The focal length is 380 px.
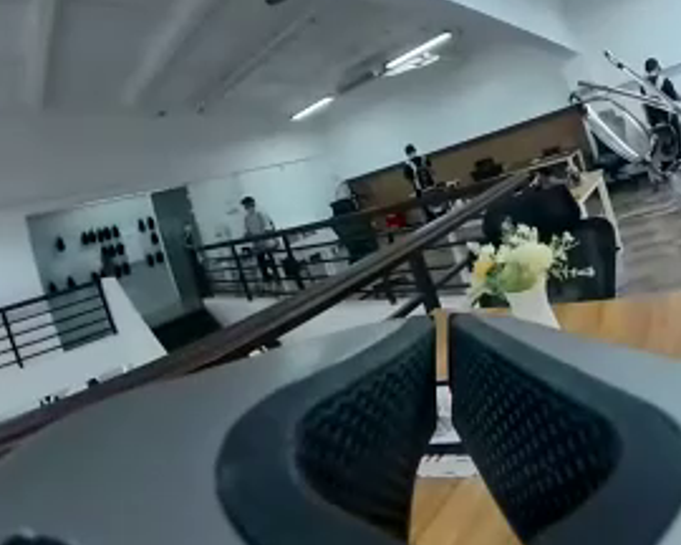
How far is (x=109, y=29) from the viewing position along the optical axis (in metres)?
3.469

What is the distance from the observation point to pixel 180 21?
11.959 ft

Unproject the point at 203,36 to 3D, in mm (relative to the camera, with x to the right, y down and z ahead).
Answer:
(-1826, -2707, 4048)

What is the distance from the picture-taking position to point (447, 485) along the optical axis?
1.981 feet

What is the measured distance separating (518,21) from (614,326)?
3009 mm

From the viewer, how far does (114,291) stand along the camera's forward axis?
5494 mm

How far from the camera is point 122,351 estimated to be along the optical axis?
579.7cm

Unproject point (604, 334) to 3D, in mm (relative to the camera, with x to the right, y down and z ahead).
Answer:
(585, 181, 779)

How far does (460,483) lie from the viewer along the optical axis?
0.597 metres

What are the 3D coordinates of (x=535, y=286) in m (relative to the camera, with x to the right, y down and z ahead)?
(0.338, 0.041, 0.634)

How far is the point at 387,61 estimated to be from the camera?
561.0 cm

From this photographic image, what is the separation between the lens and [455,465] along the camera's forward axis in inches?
24.83

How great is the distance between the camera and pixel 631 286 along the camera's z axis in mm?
2364
